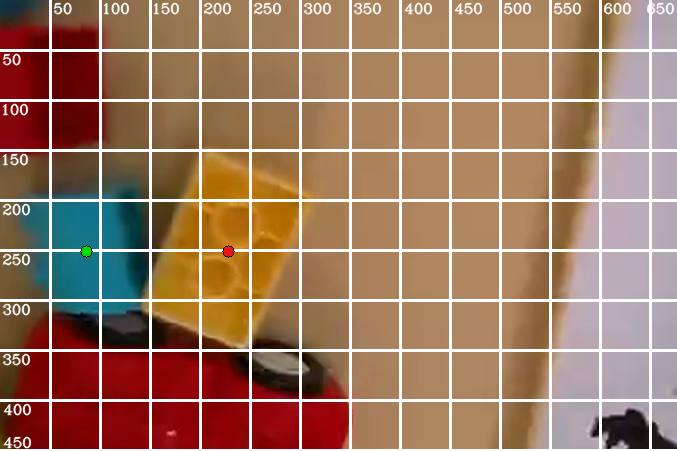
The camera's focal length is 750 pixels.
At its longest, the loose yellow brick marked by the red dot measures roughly 4.8 cm.
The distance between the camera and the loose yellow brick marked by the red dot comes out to 20.1 cm.
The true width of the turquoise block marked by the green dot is 3.3 cm.
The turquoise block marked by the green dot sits 20.0 cm from the camera.
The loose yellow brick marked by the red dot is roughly 3.2 cm across.
